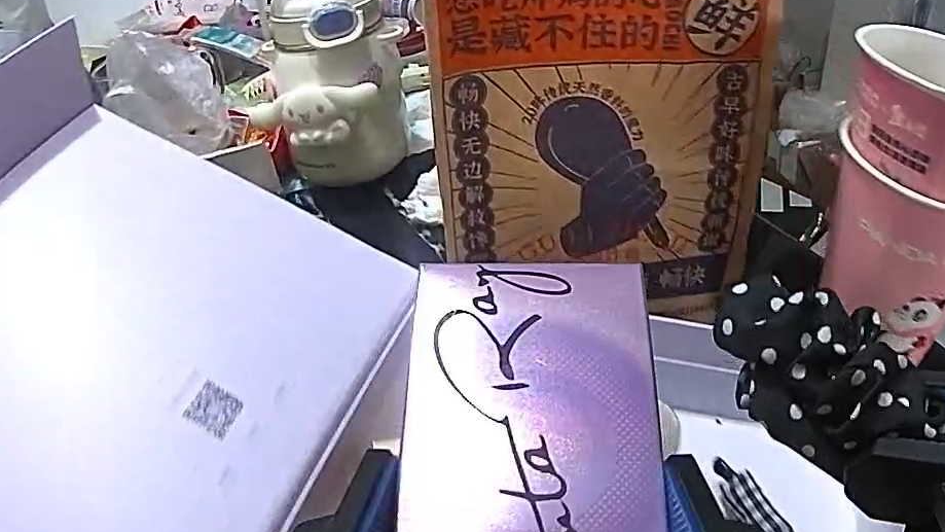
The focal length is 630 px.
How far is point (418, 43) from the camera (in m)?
0.621
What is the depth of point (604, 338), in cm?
12.7
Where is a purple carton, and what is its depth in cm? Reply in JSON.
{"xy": [534, 518], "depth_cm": 10.6}
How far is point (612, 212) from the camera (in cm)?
28.7
